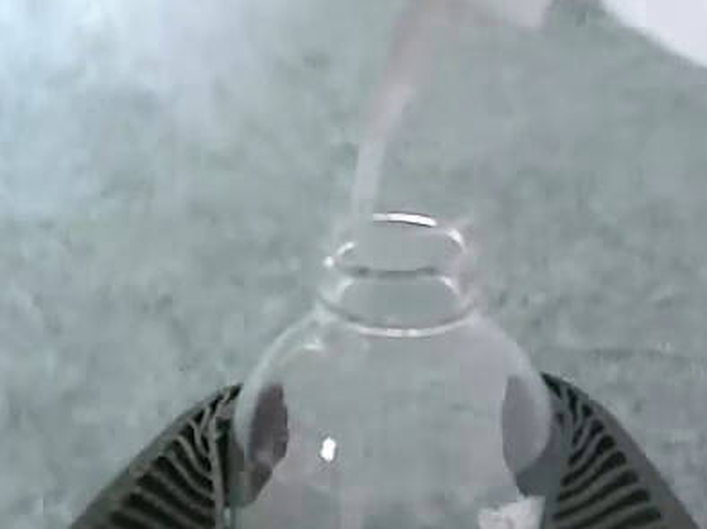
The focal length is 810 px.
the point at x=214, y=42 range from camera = 0.387 m.
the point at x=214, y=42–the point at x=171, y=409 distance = 0.199 m.
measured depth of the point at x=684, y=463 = 0.256 m.
